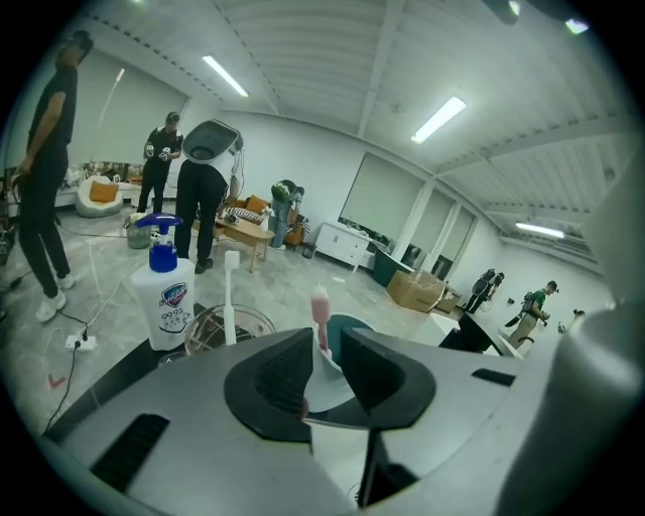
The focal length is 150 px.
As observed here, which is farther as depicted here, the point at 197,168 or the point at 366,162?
the point at 366,162

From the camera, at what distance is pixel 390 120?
78.30 inches

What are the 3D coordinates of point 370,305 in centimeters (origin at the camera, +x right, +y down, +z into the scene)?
(61.9, 70.7, 204.0)

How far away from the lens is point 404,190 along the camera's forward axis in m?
3.17

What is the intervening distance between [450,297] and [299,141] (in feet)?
15.96

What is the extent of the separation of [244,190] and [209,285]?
2.90 metres

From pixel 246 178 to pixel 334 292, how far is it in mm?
3307

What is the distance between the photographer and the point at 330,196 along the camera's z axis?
3.27 m

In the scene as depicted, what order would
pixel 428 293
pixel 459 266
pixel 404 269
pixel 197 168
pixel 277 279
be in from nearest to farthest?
pixel 197 168 → pixel 277 279 → pixel 428 293 → pixel 404 269 → pixel 459 266

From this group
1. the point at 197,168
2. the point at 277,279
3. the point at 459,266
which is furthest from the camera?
the point at 459,266

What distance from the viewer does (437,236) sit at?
11.052 feet

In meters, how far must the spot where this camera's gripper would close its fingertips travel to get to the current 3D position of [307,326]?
1.32

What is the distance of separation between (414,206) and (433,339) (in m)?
3.19

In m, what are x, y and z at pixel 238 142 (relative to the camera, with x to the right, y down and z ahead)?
(-0.655, -0.844, 0.883)

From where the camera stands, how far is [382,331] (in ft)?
5.18

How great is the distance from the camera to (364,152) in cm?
296.9

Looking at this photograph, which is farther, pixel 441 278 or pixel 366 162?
pixel 441 278

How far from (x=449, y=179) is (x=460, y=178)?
236 millimetres

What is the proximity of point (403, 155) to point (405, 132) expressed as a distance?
60.4 cm

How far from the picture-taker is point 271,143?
115.91 inches

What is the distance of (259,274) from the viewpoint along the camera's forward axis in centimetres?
173.9

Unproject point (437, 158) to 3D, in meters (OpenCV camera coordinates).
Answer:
(2.280, -1.991, 2.382)

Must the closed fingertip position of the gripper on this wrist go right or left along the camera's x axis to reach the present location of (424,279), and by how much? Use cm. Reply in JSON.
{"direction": "right", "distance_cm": 170.4}

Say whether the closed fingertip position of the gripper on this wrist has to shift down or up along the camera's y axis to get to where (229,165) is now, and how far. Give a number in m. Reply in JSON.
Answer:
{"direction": "up", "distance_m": 0.743}

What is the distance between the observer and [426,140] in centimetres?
204.6

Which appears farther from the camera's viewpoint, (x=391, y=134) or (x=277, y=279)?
(x=391, y=134)

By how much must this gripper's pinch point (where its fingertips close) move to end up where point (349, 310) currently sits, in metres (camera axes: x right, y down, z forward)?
(0.265, 0.609, 1.640)
